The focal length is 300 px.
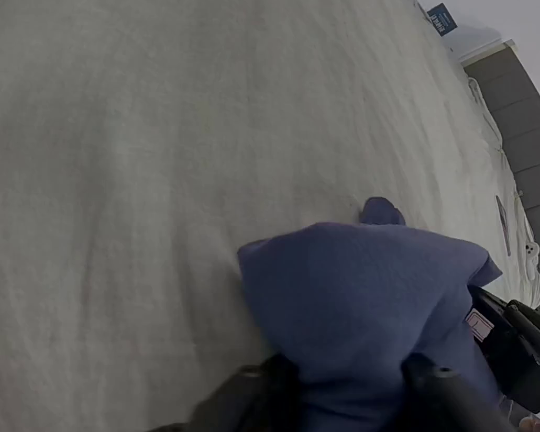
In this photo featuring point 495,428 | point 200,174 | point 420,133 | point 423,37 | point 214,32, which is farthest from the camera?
point 423,37

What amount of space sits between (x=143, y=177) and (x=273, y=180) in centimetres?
5.5

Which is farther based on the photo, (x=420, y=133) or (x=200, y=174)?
(x=420, y=133)

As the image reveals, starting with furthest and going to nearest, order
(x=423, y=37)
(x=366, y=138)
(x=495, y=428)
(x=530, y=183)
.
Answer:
(x=530, y=183)
(x=423, y=37)
(x=366, y=138)
(x=495, y=428)

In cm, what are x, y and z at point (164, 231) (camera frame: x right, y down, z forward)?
(-3.3, 0.4, 8.9)

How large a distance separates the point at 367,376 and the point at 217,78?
0.414ft

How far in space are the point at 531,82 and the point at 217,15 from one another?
1.415 metres

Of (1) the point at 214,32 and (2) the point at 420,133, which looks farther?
(2) the point at 420,133

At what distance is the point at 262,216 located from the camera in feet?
0.382

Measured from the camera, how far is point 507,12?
33.15 inches

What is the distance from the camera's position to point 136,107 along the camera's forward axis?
0.304 feet

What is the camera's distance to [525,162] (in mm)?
840

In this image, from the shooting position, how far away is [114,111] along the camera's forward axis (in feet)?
0.285

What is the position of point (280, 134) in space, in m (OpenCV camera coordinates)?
(0.004, -0.038, 0.136)

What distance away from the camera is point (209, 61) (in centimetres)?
11.9

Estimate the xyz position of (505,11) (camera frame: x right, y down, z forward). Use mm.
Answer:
(979, -980, 841)

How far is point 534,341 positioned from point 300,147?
0.657 ft

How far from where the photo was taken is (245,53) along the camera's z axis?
0.443ft

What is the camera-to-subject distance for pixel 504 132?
3.018 ft

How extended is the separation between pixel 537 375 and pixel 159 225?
0.226 meters

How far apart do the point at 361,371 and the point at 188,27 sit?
150mm

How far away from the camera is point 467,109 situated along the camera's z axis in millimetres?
657

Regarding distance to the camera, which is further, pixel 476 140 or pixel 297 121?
pixel 476 140
